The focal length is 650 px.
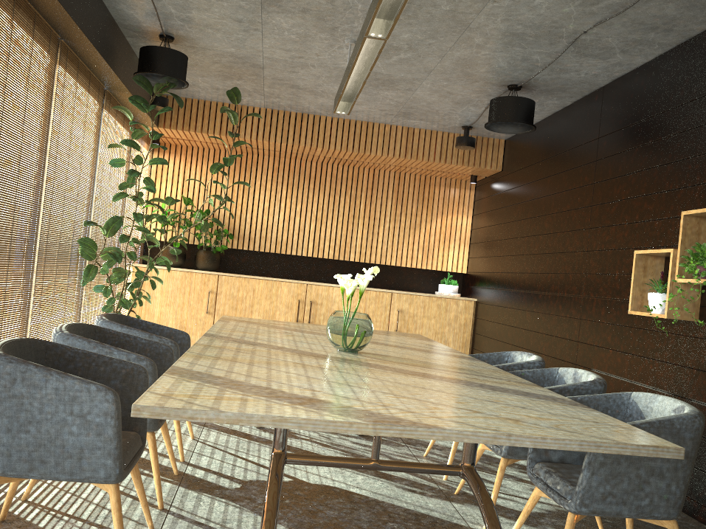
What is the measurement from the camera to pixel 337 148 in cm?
875

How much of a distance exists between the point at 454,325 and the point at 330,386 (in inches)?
274

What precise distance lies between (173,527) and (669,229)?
13.5 ft

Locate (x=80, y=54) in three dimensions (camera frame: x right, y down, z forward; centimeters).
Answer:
(-236, -182, 565)

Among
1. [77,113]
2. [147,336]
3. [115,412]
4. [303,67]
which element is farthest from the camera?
[303,67]

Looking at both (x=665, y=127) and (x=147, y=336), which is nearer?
(x=147, y=336)

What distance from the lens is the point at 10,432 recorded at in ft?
8.73

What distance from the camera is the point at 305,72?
693 cm

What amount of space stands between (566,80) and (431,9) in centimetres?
195

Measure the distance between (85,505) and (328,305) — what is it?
5.86m

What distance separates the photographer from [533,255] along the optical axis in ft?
25.0

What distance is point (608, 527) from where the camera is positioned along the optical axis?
4.10 meters

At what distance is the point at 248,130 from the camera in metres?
8.60

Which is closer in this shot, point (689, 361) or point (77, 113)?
point (689, 361)

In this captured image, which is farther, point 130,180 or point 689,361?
point 130,180

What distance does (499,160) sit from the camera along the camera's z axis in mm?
9027

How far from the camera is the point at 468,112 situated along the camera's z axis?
7849 millimetres

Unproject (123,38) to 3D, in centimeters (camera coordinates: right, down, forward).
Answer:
(-222, -218, 632)

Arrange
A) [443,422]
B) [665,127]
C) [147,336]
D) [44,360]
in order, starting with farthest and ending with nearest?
[665,127] → [147,336] → [44,360] → [443,422]

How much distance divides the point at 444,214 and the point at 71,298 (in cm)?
570

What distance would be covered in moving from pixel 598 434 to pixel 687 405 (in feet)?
3.93

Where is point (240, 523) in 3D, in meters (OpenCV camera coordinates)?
(-0.61, 1.40, 3.51)

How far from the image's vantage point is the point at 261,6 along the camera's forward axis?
5320mm
